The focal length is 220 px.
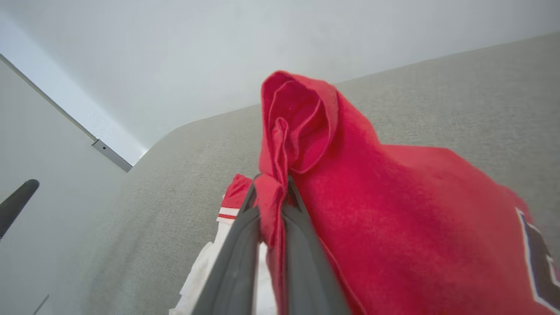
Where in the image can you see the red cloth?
(349, 197)

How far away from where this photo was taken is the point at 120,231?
32.2 centimetres

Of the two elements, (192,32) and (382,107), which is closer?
(382,107)

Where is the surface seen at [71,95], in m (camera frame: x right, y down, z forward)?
(-0.940, -0.276, 0.936)

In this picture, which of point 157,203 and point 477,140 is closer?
point 477,140

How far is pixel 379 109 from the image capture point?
0.271 m

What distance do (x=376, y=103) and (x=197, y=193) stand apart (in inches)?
10.57

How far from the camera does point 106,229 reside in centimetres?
34.6

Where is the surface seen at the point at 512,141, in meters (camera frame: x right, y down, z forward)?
(0.196, -0.013, 0.172)

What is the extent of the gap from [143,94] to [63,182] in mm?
542

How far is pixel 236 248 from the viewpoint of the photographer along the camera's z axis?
0.217ft

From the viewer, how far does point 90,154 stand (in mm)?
1037

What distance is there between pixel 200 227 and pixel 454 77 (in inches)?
14.32

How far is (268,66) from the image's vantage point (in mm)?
590

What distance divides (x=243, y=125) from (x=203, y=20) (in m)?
0.371

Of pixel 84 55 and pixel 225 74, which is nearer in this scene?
pixel 225 74

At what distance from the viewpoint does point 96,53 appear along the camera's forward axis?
2.564 feet

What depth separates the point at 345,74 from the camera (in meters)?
0.536
